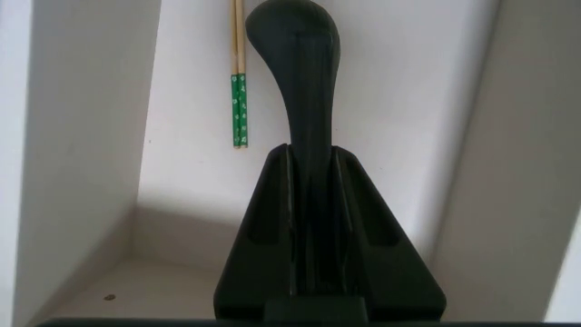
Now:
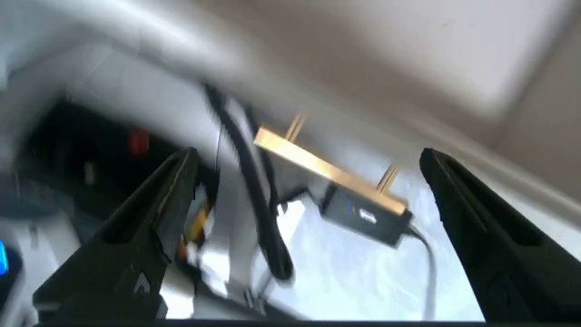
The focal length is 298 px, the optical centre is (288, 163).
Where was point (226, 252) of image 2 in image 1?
out of view
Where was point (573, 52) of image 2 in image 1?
[479, 197]
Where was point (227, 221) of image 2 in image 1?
out of view
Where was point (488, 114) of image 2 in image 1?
[424, 255]
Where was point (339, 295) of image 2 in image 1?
out of view
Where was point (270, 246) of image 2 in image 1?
out of view
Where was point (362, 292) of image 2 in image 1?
out of view
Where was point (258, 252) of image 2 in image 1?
out of view
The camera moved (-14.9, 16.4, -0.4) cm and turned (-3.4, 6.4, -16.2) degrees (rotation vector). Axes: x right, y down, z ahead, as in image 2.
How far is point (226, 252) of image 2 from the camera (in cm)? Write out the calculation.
Same point in image 1: out of view, so can't triangulate
Depth ≈ 49.9 cm
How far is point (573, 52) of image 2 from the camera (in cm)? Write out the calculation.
Same point in image 1: (479, 197)
Lens distortion: small
Corrected for the turn = (479, 197) rotated by (3.4, -6.4, 16.2) degrees = (421, 222)
Disparity in y = 222 - 52 = 170 px
Pixels from centre = 222 - 163 = 59 px
Depth = (focal length · move down - pixels from centre · move ahead) / disparity = (298 · 16.4 - 59 · (-0.4)) / 170 = (4887.2 - (-23.6)) / 170 = 4910.8 / 170 = 28.9 cm
